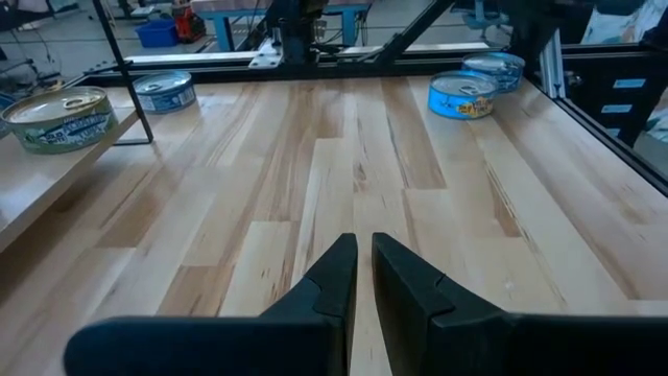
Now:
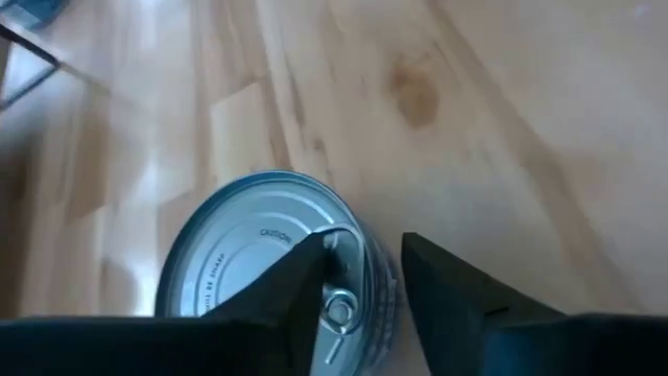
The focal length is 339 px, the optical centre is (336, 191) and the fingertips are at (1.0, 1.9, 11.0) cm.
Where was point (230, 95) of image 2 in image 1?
[268, 221]
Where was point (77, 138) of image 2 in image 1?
[140, 193]
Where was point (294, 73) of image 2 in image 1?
[315, 229]
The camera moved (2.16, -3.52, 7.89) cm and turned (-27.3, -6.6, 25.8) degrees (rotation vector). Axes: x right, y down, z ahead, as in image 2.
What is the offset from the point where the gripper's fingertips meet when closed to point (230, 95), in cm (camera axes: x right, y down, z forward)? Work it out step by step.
In image 1: (268, 221)
Lens distortion: small
With the camera's turn undone = (268, 221) rotated by (27.3, 6.6, -25.8) degrees = (288, 79)
Parallax in x = 288 − 230 = 58 px
Pixels from centre = 288 − 336 = -48 px
Depth = (focal length × move right − pixels from centre × move ahead) ÷ parallax = (339 × 2.16 − (-48) × 7.89) ÷ 58 = (732.24 − (-378.72)) ÷ 58 = 1110.96 ÷ 58 = 19.2 cm
Right of the camera = (x − centre x) × depth ÷ focal length = (230 − 336) × 19.2 ÷ 339 = -6.0 cm
Down from the camera = (y − centre y) × depth ÷ focal length = (95 − 191) × 19.2 ÷ 339 = -5.4 cm
Offset = (right, down, depth) − fingertips = (-6.0, -5.4, 19.2) − (1.0, 1.9, 11.0) = (-7.0, -7.3, 8.2) cm
Is that point where the fingertips would close? no
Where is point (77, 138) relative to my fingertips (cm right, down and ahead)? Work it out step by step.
In image 1: (140, 193)
Lens distortion: small
With the camera's turn undone = (140, 193) rotated by (27.3, 6.6, -25.8) degrees = (164, 112)
Parallax in x = 164 − 77 = 87 px
Pixels from centre = 164 − 336 = -172 px
Depth = (focal length × move right − pixels from centre × move ahead) ÷ parallax = (339 × 2.16 − (-172) × 7.89) ÷ 87 = (732.24 − (-1357.08)) ÷ 87 = 2089.32 ÷ 87 = 24.0 cm
Right of the camera ≈ -18.5 cm
Down from the camera ≈ -3.8 cm
Offset = (right, down, depth) − fingertips = (-18.5, -3.8, 24.0) − (1.0, 1.9, 11.0) = (-19.5, -5.7, 13.0) cm
Is that point where the fingertips would close? no
